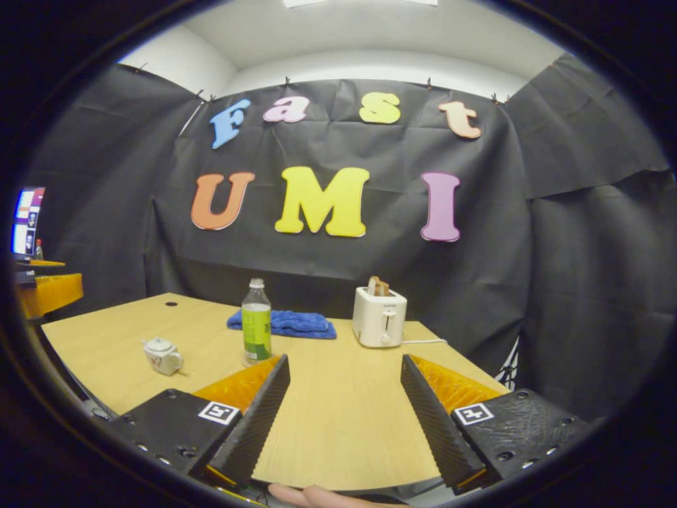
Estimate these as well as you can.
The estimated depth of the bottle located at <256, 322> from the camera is 41.2 centimeters.
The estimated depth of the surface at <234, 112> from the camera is 104.0 centimeters.
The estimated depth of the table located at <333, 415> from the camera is 27.1 centimeters.
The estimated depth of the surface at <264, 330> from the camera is 42.0 centimeters.
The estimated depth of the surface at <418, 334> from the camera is 65.2 centimeters.
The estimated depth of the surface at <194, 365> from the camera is 35.9 centimeters.
